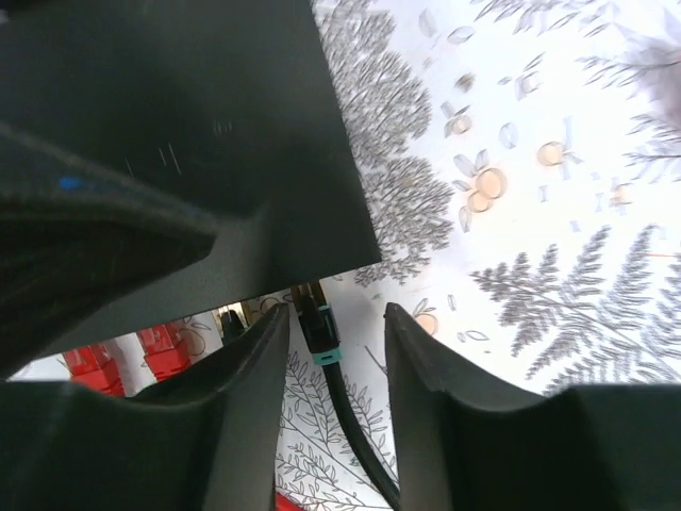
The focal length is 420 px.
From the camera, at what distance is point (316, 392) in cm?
17.4

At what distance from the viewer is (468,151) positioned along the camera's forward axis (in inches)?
5.97

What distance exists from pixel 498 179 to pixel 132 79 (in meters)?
0.126

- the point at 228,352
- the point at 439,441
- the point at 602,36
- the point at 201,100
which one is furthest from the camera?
the point at 602,36

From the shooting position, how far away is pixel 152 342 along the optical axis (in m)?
0.150

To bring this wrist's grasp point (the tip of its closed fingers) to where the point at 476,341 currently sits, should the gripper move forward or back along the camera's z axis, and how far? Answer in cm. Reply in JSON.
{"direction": "forward", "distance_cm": 2.0}

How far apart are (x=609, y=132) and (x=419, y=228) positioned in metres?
0.077

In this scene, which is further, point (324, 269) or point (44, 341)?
point (324, 269)

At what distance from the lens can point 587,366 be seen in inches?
6.81

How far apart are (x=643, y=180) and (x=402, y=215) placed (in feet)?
0.299

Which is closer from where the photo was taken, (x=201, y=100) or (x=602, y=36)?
(x=201, y=100)

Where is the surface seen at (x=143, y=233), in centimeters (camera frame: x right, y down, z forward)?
(-3.6, -0.5, 7.6)

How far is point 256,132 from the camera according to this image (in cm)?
12.5

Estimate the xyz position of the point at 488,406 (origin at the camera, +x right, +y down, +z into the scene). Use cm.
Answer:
(2.2, 2.2, 6.3)

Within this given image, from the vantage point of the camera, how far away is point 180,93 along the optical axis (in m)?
0.122

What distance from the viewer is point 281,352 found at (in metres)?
0.123

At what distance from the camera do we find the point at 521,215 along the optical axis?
15.8cm

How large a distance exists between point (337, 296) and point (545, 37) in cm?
11.8

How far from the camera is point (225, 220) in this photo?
13.1cm

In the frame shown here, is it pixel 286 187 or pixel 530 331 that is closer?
pixel 286 187

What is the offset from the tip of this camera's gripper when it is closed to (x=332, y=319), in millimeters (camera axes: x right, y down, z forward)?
(-2, 2, 2)

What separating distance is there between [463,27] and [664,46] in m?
0.071

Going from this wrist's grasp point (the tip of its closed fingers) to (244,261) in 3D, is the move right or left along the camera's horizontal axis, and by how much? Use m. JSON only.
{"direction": "left", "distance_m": 0.030}

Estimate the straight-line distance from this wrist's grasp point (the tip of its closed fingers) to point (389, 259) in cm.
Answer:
3.0

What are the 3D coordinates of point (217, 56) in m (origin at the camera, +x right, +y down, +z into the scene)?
(-0.036, -0.059, 0.120)

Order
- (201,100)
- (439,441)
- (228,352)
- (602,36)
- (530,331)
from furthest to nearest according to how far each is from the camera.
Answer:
(530,331), (602,36), (201,100), (228,352), (439,441)

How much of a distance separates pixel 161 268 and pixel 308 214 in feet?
0.169
